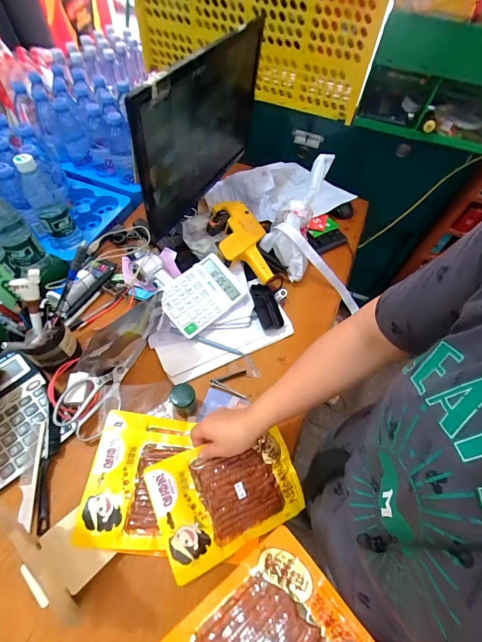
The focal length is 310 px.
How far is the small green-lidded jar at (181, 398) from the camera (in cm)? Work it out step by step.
Edge pixels: (185, 382), (185, 419)
True size ≈ 6.4 cm
Size in the image = 419 - 382 = 37 px
Distance from the camera = focal length × true size / size in the image = 310 × 6.4 / 37 = 53.6 cm
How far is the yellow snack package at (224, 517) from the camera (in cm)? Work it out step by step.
Edge pixels: (158, 529), (297, 476)
True size ≈ 22.9 cm
Size in the image = √((297 - 158)² + (529 - 476)²) = 149 px
Distance from the camera = focal length × true size / size in the image = 310 × 22.9 / 149 = 47.6 cm
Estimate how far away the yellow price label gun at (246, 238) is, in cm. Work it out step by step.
Edge pixels: (237, 201), (264, 284)
True size ≈ 20.0 cm
Size in the image = √((264 - 237)² + (284 - 201)²) = 87 px
Distance from the camera = focal length × true size / size in the image = 310 × 20.0 / 87 = 71.3 cm
